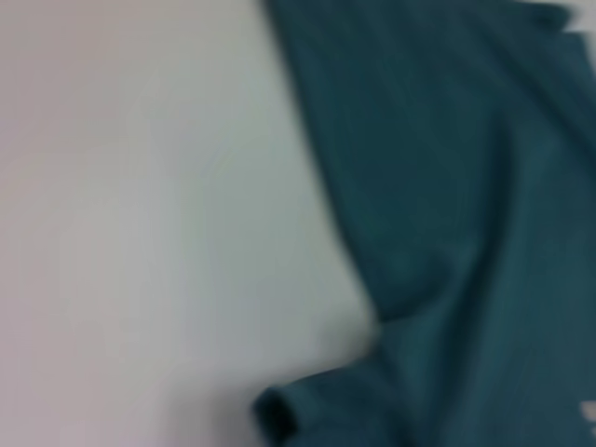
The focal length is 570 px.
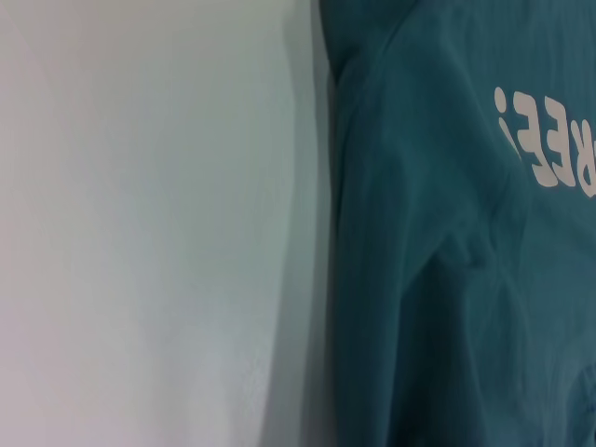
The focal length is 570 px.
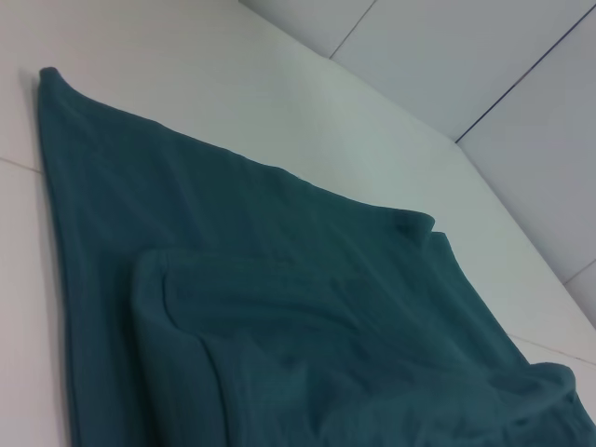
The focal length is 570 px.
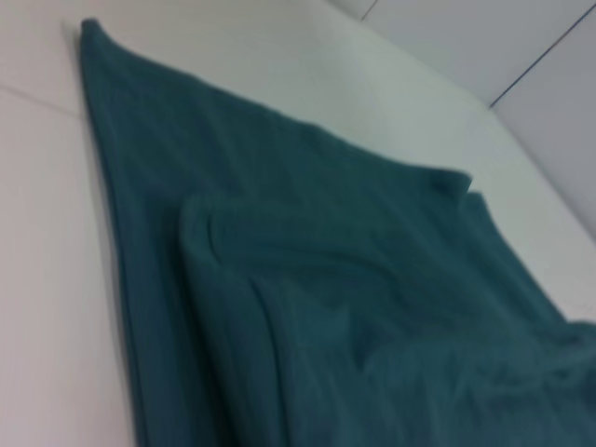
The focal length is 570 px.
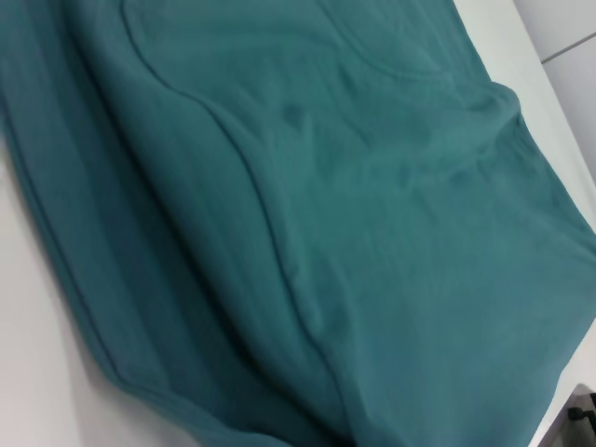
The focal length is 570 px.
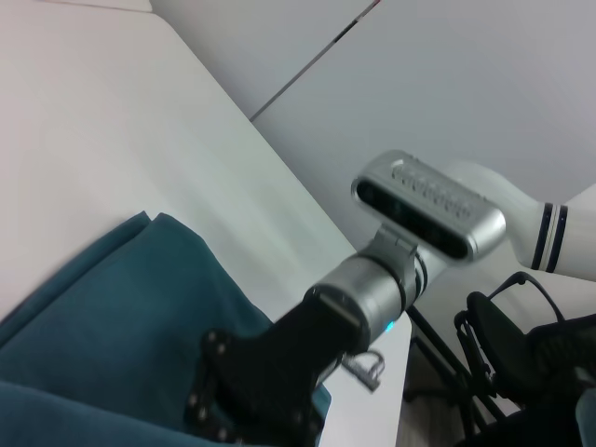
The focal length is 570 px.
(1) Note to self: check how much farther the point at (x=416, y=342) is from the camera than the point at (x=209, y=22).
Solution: 210.4 cm
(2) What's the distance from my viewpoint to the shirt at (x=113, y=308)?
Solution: 39.2 cm
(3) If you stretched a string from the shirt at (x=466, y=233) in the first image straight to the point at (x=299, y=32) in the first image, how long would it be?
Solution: 18.4 cm
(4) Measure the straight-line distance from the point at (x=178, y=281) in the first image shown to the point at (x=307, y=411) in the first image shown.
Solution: 8.1 cm
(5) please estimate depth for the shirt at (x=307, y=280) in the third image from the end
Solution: 35.0 cm
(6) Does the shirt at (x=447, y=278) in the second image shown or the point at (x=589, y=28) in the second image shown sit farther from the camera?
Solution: the point at (x=589, y=28) in the second image shown
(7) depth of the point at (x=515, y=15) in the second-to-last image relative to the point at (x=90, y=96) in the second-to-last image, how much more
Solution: 63.7 cm
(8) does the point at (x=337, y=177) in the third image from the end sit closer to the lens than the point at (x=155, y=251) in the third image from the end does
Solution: no
